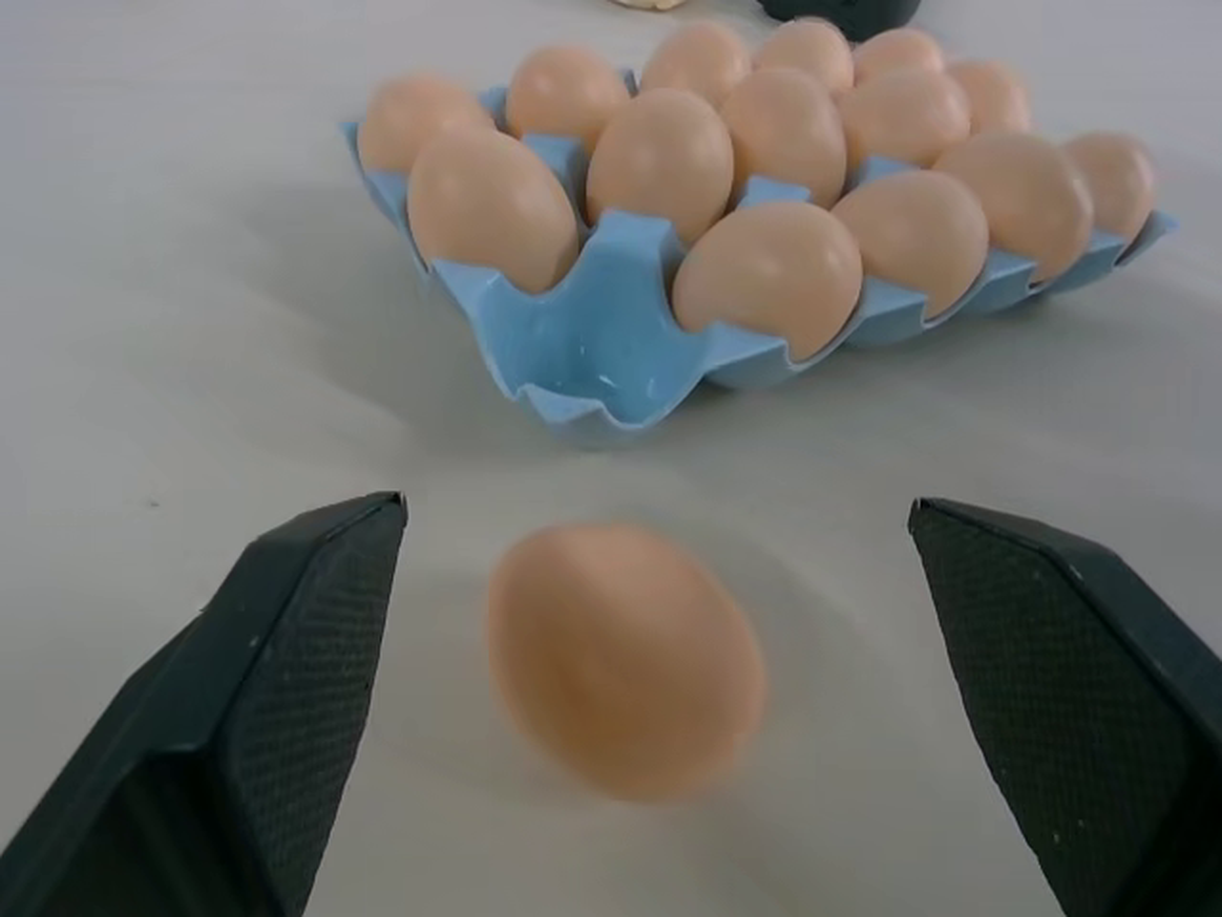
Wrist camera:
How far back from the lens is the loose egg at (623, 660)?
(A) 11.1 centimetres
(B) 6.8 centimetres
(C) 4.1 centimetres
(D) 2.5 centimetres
A
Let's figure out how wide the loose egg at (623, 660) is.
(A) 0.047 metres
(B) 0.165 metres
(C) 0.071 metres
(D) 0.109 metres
A
